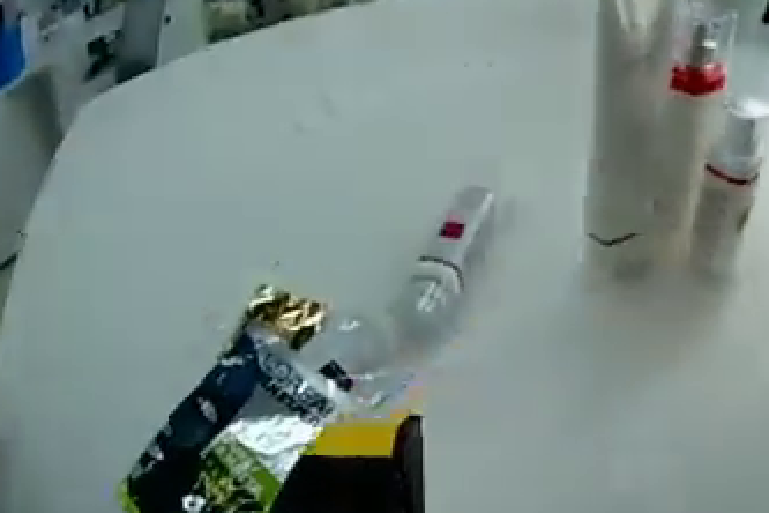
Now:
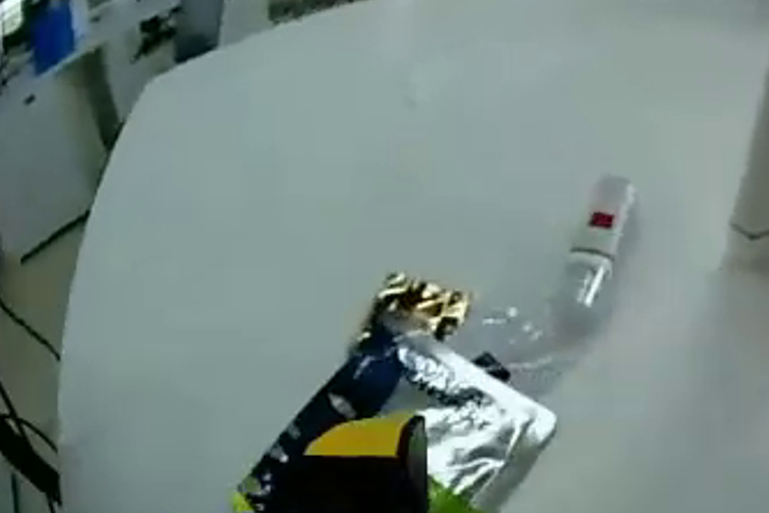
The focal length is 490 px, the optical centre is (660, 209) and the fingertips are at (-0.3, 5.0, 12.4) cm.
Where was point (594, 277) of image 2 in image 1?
[438, 287]
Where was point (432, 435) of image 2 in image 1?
[279, 440]
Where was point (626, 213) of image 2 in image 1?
[480, 223]
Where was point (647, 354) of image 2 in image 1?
[489, 365]
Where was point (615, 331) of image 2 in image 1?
[463, 340]
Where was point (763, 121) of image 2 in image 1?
[602, 118]
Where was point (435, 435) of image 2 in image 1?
[280, 440]
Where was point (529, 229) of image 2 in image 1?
[392, 240]
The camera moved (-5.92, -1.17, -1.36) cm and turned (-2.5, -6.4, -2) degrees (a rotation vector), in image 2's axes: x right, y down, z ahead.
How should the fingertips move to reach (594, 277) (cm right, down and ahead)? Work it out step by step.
Same point in image 1: (438, 287)
Lens distortion: too large to triangulate
Estimated depth: about 27.7 cm
Right of the camera = (x - centre x) * depth / focal length = (594 - 660) * 27.7 / 490 = -3.7 cm
Down from the camera = (y - centre y) * depth / focal length = (277 - 209) * 27.7 / 490 = 3.8 cm
Offset = (right, down, depth) - fingertips = (-3.7, 3.8, 27.7) - (-0.3, 5.0, 12.4) = (-3.4, -1.2, 15.3) cm
Would closing now pinch that exact spot? no
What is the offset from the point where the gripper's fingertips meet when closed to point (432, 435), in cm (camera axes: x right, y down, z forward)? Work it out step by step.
Same point in image 1: (279, 440)
Lens distortion: too large to triangulate
Estimated depth: about 20.4 cm
Right of the camera: about -11.2 cm
Down from the camera: about 11.1 cm
Offset = (right, down, depth) - fingertips = (-11.2, 11.1, 20.4) - (-0.3, 5.0, 12.4) = (-10.9, 6.1, 8.0) cm
Would closing now pinch that exact spot? no
